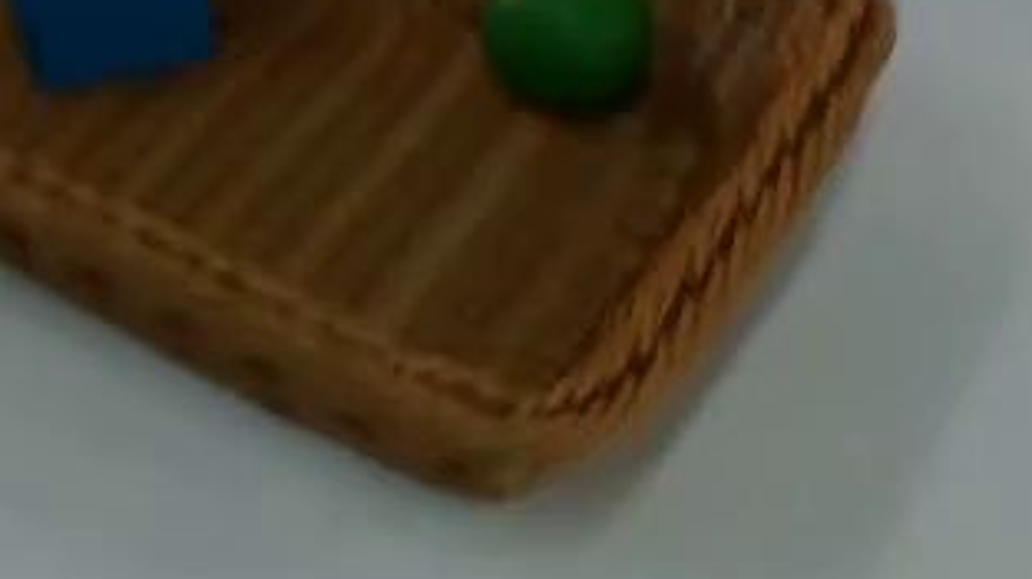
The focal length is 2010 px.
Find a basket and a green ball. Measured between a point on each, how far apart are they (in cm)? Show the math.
Basket: pixel (451, 276), depth: about 49.0 cm
Green ball: pixel (567, 18), depth: about 50.8 cm
Difference across the image: about 7.2 cm
Depth difference = 50.8 - 49.0 = 1.8 cm
Straight-line distance = sqrt(difference across the image^2 + depth difference^2) = sqrt(7.2^2 + 1.8^2) = 7.4 cm
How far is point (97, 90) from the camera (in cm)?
53.6
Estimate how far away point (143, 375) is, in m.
0.49
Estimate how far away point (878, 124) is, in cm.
54.4
